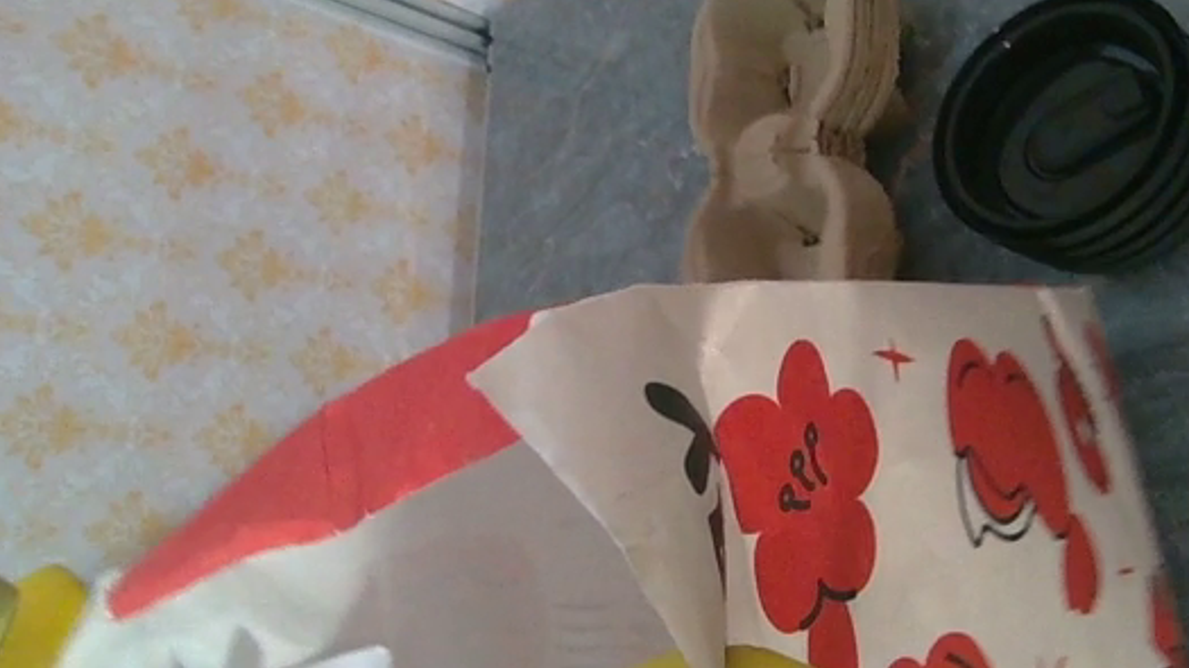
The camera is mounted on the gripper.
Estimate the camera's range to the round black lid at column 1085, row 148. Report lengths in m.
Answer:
0.301 metres.
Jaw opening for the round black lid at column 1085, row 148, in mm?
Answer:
98 millimetres.
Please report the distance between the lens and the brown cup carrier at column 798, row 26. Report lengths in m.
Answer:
0.434 metres.
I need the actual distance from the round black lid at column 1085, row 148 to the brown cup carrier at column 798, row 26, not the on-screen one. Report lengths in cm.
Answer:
18.4 centimetres.
